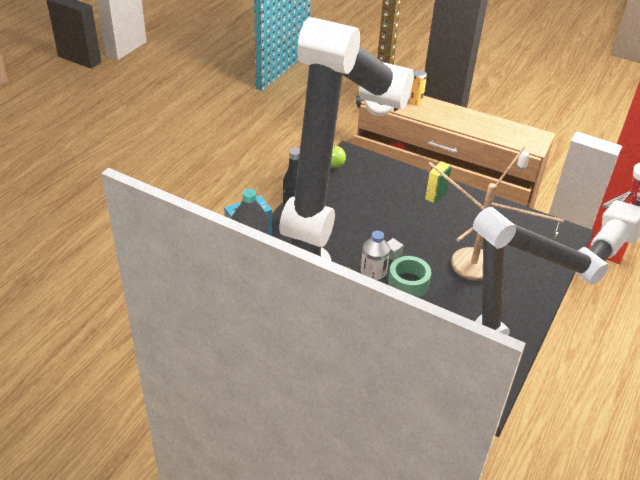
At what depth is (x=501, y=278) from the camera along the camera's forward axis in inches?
61.27

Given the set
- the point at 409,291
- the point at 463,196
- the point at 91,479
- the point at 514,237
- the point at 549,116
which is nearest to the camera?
the point at 514,237

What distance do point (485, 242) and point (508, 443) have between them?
4.624 feet

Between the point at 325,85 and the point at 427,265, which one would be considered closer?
the point at 325,85

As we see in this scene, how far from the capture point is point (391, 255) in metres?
2.036

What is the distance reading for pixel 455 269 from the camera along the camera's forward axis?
2017mm

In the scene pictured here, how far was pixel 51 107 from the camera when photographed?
159.22 inches

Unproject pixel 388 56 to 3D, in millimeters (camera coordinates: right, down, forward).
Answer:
(302, -810, 3463)

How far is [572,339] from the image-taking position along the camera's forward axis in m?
3.018

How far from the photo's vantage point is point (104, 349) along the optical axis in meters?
2.894

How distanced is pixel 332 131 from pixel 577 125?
2.726 m

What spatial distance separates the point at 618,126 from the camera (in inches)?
162.14

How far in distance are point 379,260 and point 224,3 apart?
11.509 ft

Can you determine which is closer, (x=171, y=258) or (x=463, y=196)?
(x=171, y=258)

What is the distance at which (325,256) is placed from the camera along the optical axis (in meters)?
1.998

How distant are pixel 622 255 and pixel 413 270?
1.657m

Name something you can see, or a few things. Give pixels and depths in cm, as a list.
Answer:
- sponge (438, 183): 196.2 cm
- bottle (375, 257): 191.9 cm

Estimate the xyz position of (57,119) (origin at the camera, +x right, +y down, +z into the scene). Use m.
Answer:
(-1.328, -0.610, 3.967)
